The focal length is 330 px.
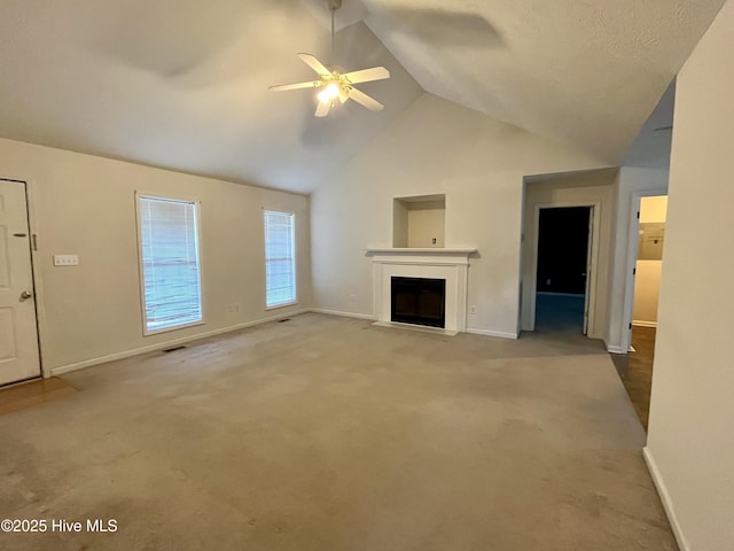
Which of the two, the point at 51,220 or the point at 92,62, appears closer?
the point at 92,62

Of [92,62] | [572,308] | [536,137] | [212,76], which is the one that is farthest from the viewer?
[572,308]

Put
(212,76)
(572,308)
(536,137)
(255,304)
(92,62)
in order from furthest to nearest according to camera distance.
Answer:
(572,308), (255,304), (536,137), (212,76), (92,62)

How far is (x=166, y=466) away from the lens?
6.69 feet

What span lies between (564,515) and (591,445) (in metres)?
0.78

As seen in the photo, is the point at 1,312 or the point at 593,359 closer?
the point at 1,312

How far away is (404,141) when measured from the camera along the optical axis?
550 centimetres

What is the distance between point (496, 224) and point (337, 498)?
13.7 feet

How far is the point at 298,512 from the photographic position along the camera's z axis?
5.56 feet

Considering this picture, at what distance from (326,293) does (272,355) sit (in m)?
2.69

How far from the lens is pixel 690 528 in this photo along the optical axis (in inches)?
55.3

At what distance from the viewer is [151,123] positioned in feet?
11.8

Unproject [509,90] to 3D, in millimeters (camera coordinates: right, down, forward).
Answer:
(1341, -1740, 3115)

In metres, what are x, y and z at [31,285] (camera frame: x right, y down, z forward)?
(-3.40, 0.10, 3.36)

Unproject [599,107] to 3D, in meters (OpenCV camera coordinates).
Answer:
(1.82, -1.32, 2.60)

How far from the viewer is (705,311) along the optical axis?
1.39 metres

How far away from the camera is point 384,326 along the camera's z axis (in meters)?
5.57

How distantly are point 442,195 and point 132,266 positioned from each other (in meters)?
4.48

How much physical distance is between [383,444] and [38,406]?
2.95 m

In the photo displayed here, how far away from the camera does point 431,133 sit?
5.23m

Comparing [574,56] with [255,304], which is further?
[255,304]

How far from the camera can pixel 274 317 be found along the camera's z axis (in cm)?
610

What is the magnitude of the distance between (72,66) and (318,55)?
2.26 m
